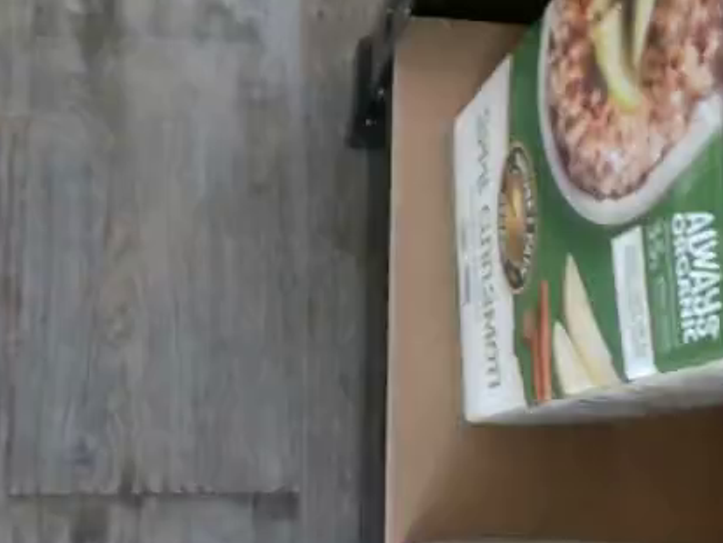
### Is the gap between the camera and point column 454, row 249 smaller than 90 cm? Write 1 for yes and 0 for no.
1

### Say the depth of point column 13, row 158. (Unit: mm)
501

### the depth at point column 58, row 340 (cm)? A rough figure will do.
48

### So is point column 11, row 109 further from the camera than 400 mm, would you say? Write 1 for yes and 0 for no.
1

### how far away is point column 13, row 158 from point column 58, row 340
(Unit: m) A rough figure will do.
0.09

